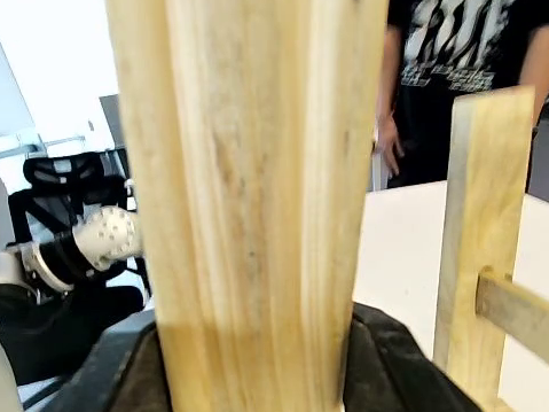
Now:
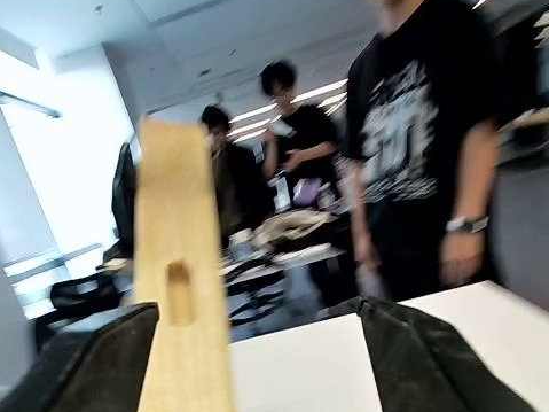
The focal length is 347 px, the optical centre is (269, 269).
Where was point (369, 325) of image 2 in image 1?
on the gripper
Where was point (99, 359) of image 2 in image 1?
on the gripper
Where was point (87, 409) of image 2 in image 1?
on the gripper
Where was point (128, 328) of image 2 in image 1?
on the gripper
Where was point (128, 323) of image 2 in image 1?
on the gripper
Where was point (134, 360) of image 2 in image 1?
on the gripper
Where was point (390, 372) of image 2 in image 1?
on the gripper
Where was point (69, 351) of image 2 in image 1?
on the gripper
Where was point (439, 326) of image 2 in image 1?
on the gripper
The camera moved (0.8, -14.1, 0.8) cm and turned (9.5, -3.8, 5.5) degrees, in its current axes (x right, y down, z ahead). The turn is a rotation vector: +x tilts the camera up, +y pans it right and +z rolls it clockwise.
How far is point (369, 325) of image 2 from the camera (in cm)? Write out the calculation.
Same point in image 1: it moves with the camera, so can't triangulate
Depth ≈ 9.4 cm
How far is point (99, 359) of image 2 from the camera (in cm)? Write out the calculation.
Same point in image 1: it moves with the camera, so can't triangulate
Depth ≈ 6.7 cm
